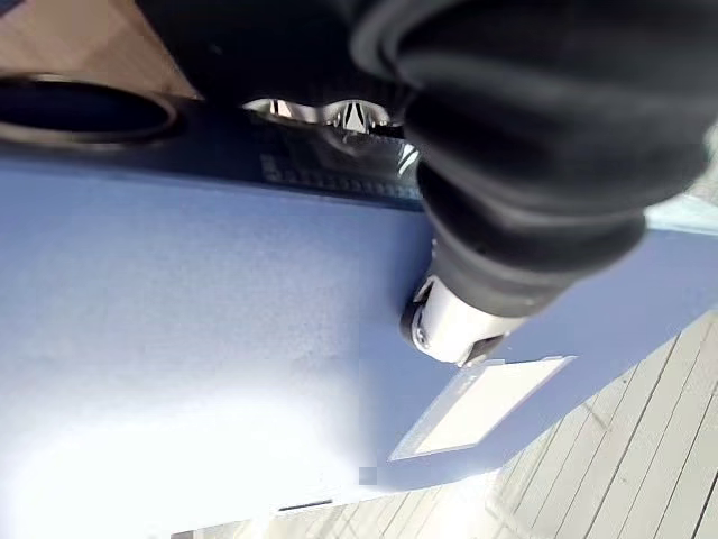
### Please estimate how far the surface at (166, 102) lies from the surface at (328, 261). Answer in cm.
4.9 cm.

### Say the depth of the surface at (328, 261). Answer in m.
0.080 m.

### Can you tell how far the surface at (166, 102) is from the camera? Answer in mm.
74 mm.

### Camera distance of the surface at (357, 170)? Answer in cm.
7.9 cm.

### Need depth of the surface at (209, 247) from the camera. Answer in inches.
2.8 in.

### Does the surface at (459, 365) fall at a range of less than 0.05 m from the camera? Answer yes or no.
No.

